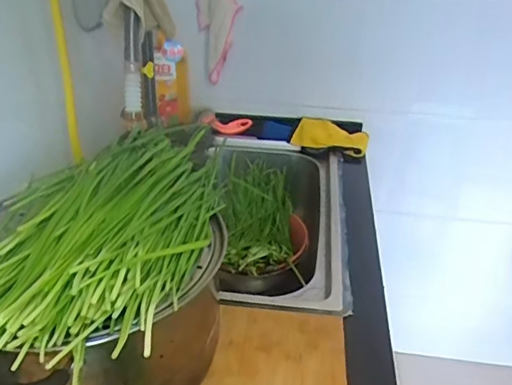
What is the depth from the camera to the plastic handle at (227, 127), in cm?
126.0
